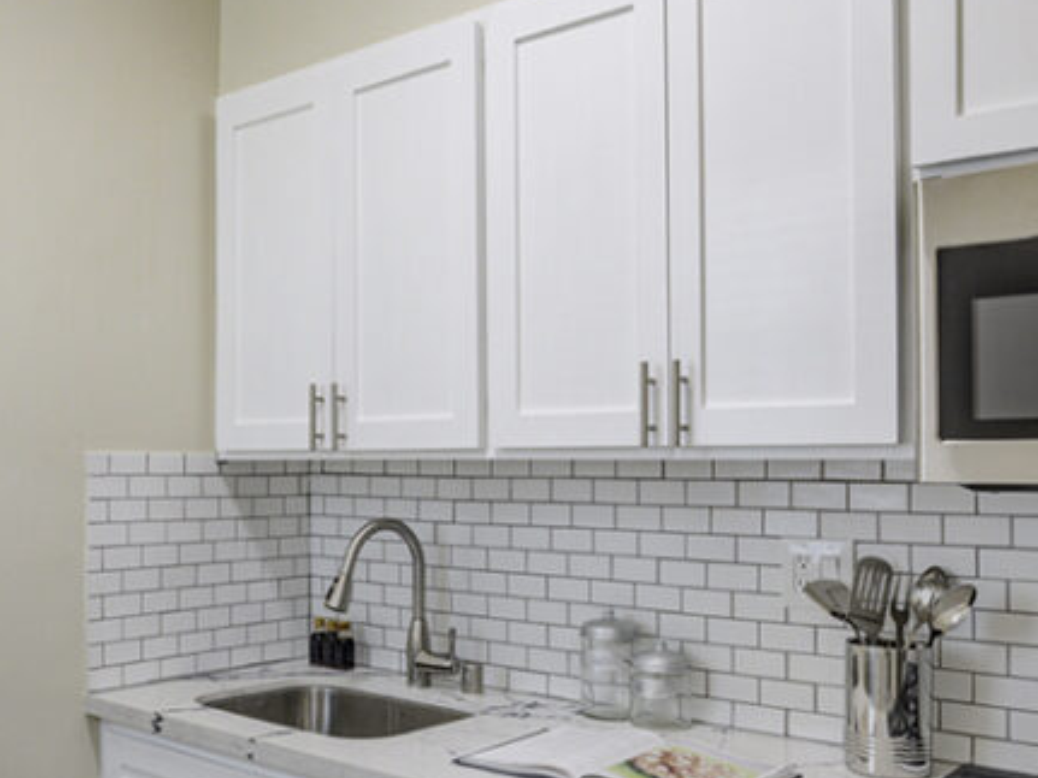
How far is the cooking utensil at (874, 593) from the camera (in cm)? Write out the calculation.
Edges: (877, 556), (865, 642)
Real size ≈ 13.5 cm
Size in the image = sqrt((877 - 865)^2 + (642 - 556)^2) = 87 px
Focal length ≈ 1170 px
Distance = focal length * real size / size in the image = 1170 * 13.5 / 87 = 181.6 cm
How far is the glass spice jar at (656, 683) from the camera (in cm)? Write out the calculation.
Edges: (660, 638), (660, 729)
Real size ≈ 16.5 cm
Size in the image = 729 - 638 = 91 px
Distance = focal length * real size / size in the image = 1170 * 16.5 / 91 = 212.1 cm
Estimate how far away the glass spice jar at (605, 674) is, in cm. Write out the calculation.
Edges: (609, 615), (609, 719)
Real size ≈ 19.6 cm
Size in the image = 719 - 615 = 104 px
Distance = focal length * real size / size in the image = 1170 * 19.6 / 104 = 220.5 cm
